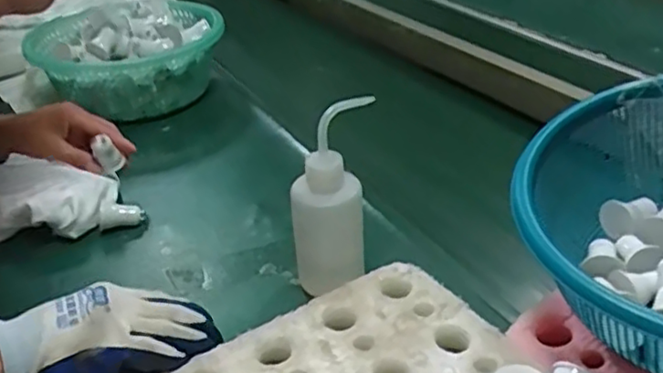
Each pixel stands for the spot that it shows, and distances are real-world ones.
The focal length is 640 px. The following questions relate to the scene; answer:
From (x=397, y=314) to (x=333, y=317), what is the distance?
5.2cm

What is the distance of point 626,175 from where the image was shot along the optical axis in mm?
567

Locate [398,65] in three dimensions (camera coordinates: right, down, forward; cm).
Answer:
(10.6, -19.0, 101.3)

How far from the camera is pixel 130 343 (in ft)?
1.53

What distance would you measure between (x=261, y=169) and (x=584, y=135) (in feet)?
1.25

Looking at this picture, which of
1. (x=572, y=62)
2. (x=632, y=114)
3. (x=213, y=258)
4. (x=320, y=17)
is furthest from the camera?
(x=320, y=17)

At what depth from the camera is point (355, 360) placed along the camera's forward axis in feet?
1.59

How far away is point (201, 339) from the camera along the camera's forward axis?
504mm

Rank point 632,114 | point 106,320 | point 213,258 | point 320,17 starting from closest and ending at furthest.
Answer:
point 106,320 → point 632,114 → point 213,258 → point 320,17

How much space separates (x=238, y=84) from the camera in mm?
1032

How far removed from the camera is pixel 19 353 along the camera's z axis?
468 mm

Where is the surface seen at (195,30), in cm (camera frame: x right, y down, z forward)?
(-19.4, -22.3, 92.1)

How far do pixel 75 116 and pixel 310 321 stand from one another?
14.37 inches

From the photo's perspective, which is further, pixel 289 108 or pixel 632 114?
pixel 289 108

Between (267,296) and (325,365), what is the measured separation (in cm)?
13.9

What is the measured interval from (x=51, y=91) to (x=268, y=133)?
0.34m

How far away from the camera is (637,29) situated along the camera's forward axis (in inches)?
44.80

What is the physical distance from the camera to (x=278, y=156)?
2.623ft

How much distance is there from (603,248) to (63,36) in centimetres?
85.9

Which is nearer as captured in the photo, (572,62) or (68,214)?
(68,214)

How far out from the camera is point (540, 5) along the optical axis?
1.29 metres

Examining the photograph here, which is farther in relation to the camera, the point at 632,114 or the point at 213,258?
the point at 213,258

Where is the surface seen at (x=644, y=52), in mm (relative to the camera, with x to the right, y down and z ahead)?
(518, -221, 1066)
